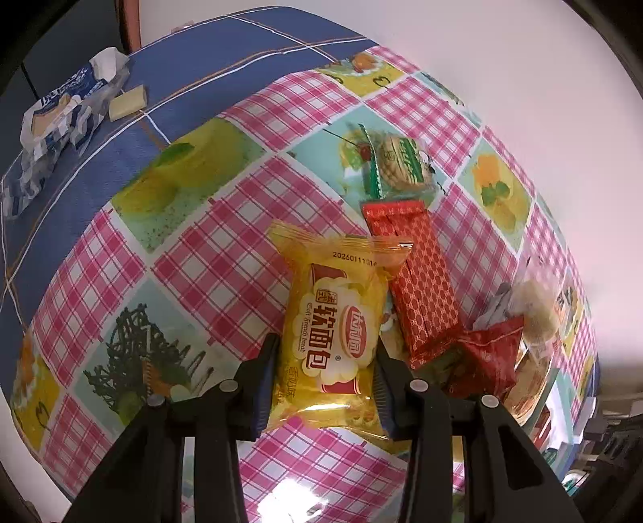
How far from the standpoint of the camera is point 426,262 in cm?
17.3

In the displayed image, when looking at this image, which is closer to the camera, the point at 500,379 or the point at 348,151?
the point at 500,379

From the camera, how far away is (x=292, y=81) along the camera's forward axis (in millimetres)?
192

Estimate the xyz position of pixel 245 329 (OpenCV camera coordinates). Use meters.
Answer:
(-0.045, 0.032, 0.141)

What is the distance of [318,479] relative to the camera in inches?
5.09

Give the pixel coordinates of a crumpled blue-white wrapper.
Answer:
[60, 109]

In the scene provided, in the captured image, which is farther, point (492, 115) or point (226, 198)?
point (492, 115)

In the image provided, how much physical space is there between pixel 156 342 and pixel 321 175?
163mm

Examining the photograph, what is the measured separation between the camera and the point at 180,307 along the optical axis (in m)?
0.132

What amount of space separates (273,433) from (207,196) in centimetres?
16.2

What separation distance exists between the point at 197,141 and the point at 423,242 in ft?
0.639

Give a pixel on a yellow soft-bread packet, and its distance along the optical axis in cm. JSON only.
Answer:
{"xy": [338, 326], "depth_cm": 9.2}

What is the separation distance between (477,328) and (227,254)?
0.202 meters

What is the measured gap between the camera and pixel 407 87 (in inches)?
9.12

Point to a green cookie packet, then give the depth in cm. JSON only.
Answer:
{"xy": [398, 165], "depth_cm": 17.3}

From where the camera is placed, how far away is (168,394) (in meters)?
0.119

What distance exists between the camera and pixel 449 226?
0.200 meters

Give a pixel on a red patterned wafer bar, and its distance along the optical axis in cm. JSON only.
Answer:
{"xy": [418, 282], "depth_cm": 16.8}

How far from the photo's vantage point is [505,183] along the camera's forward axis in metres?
0.234

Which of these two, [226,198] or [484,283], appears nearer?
[226,198]

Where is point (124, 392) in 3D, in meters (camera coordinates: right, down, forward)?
(-0.128, 0.075, 0.109)
